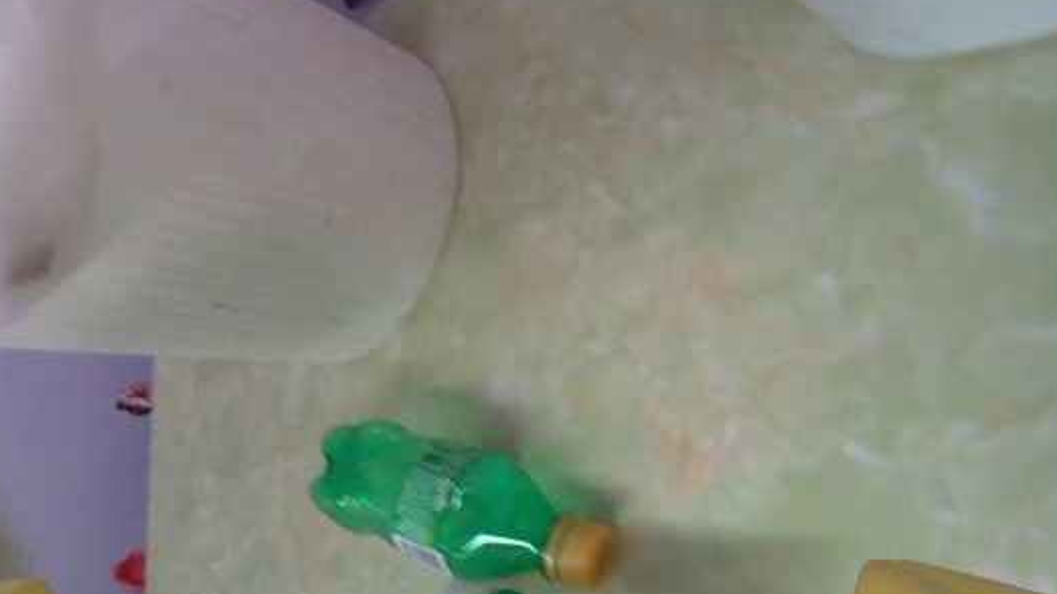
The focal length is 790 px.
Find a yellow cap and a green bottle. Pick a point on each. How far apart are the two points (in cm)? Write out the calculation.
Yellow cap: at (584, 544), depth ≈ 33.3 cm
Green bottle: at (458, 507), depth ≈ 35.7 cm
Difference across the image ≈ 5.3 cm
Depth difference = 35.7 - 33.3 = 2.4 cm
Distance = sqrt(difference across the image^2 + depth difference^2) = sqrt(5.3^2 + 2.4^2) = 5.8 cm
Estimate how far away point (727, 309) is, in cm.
32.8
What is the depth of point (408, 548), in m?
0.376
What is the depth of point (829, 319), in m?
0.296
